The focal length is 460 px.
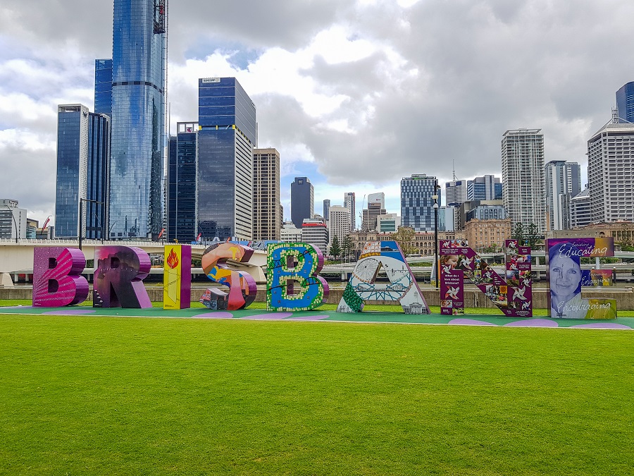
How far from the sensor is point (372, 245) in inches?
904

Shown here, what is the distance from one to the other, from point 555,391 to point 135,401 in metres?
7.44

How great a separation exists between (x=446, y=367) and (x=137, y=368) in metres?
6.88

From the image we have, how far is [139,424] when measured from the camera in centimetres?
684

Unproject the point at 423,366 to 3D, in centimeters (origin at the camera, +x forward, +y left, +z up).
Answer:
(1034, -237, -287)

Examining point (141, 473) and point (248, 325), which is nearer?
point (141, 473)

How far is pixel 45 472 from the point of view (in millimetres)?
5426

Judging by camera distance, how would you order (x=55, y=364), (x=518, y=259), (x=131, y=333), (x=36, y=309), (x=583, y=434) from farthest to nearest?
1. (x=36, y=309)
2. (x=518, y=259)
3. (x=131, y=333)
4. (x=55, y=364)
5. (x=583, y=434)

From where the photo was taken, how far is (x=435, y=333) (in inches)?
605

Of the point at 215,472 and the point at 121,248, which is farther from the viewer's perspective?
the point at 121,248

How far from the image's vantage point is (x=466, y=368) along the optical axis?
10117 millimetres

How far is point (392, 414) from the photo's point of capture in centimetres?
719

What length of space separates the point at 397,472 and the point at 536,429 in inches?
98.7

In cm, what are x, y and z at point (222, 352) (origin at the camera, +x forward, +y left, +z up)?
(1213, 248, -299)

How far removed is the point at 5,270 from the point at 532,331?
52.7 metres

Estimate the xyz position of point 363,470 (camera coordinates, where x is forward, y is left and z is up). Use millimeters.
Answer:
(5426, -541, -2725)

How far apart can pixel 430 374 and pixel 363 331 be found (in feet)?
21.5

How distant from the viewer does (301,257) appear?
2322 centimetres

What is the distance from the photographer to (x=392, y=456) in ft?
18.9

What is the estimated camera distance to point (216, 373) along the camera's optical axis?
32.2 ft

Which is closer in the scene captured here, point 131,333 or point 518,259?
point 131,333

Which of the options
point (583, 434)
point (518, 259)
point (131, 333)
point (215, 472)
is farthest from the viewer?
point (518, 259)

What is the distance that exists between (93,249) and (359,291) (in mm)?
44726
